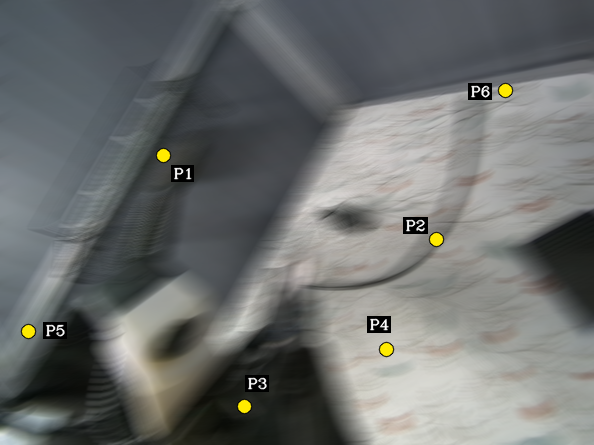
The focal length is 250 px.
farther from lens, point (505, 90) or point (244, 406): point (505, 90)
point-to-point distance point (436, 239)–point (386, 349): 14.9 cm
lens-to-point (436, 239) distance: 33.0 cm
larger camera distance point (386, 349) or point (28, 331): point (28, 331)
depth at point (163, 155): 55.3 cm
